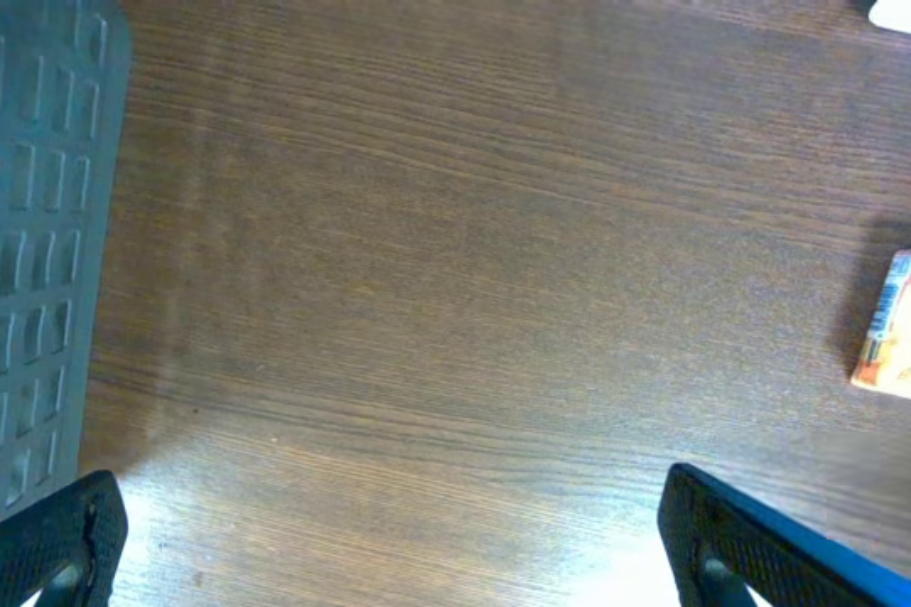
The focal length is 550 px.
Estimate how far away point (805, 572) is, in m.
0.064
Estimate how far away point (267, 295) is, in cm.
32.6
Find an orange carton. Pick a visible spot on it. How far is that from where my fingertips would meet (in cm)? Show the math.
Where the fingertips would meet: at (392, 498), depth ≈ 9.5 cm
Orange carton: at (905, 321), depth ≈ 27.6 cm
Ahead = object depth - fingertip depth = 27.6 - 9.5 = 18.1 cm
Right of the fingertips ≈ 25.9 cm
Down from the fingertips ≈ -2.5 cm
Distance = sqrt(ahead^2 + right^2 + down^2) = sqrt(18.1^2 + 25.9^2 + (-2.5)^2) = 31.7 cm
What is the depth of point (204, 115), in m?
0.318
